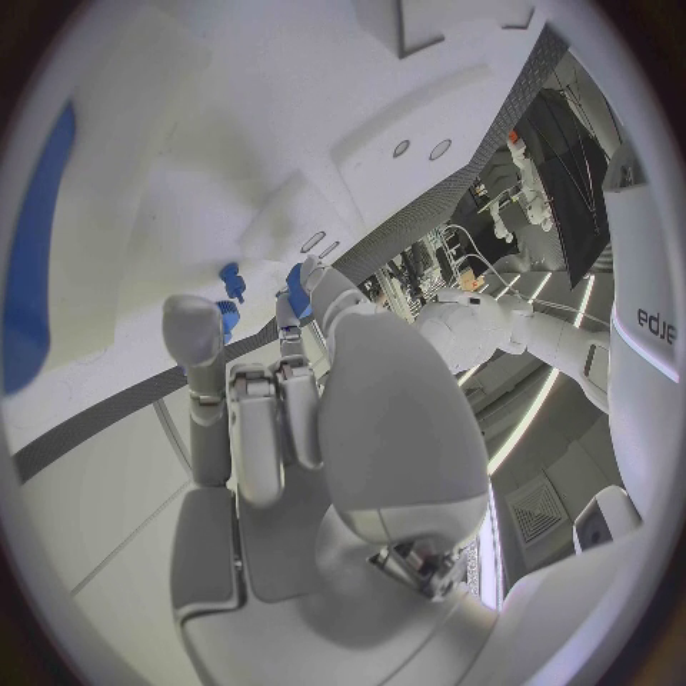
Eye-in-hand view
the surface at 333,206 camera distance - 12.7 cm
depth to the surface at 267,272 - 16.4 cm
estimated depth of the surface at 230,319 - 16.0 cm
